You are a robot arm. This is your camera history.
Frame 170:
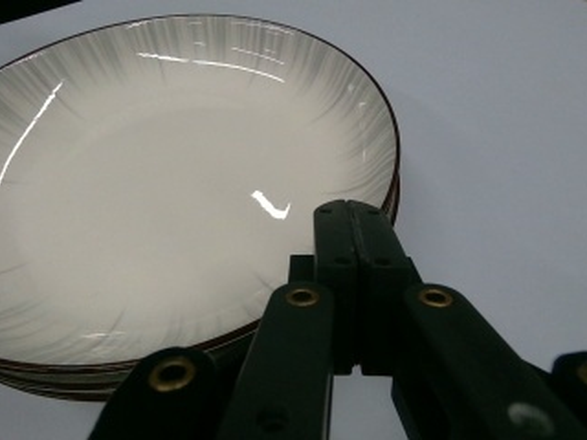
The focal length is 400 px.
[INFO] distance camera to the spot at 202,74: 21.5 centimetres.
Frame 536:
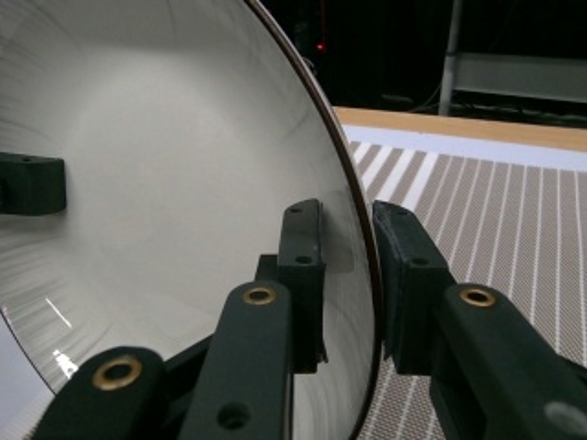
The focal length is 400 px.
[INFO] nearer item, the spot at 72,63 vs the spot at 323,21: The spot at 72,63.
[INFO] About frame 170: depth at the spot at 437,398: 6.3 centimetres.
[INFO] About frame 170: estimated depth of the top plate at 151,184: 19.1 centimetres.
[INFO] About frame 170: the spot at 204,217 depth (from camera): 17.8 centimetres.
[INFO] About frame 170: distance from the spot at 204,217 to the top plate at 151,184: 3.5 centimetres.
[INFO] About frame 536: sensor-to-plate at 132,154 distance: 15.3 centimetres.
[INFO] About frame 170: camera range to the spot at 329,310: 6.5 centimetres.
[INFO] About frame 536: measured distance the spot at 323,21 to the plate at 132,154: 183.4 centimetres.
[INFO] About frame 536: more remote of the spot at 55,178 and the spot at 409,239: The spot at 55,178.
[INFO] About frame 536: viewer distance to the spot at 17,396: 22.6 centimetres.
